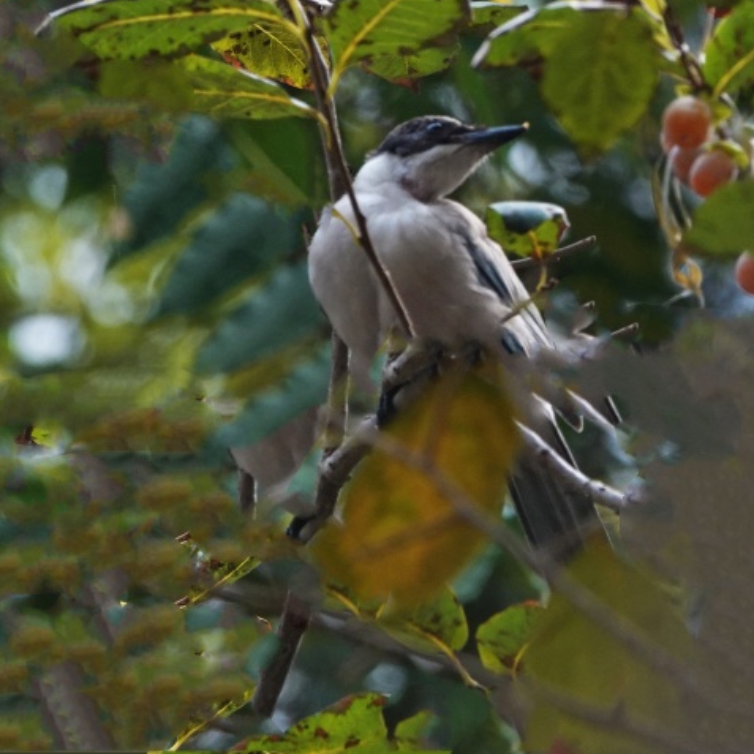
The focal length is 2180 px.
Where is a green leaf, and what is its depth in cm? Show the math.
Pixel: (162, 19)
Opposite edges: (48, 22), (278, 16)
Span in pixels = sqrt((278 - 48)**2 + (22 - 16)**2) = 230 px
Actual span ~ 7.4 cm
Distance from the camera = focal length * actual span / span in pixels = 2180 * 7.4 / 230 = 70.1 cm
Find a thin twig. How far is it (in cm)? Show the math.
Pixel: (339, 160)
Opposite edges: (294, 2), (405, 334)
Span in pixels = sqrt((405 - 294)**2 + (334 - 2)**2) = 350 px
Actual span ~ 11.7 cm
Distance from the camera = focal length * actual span / span in pixels = 2180 * 11.7 / 350 = 72.9 cm
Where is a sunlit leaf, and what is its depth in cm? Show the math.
Pixel: (424, 492)
Opposite edges: (356, 591), (498, 384)
Span in pixels = sqrt((498 - 356)**2 + (591 - 384)**2) = 251 px
Actual span ~ 8.5 cm
Distance from the camera = focal length * actual span / span in pixels = 2180 * 8.5 / 251 = 73.8 cm
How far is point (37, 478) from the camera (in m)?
0.696
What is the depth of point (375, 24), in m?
0.700
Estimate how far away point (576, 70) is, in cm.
66.6
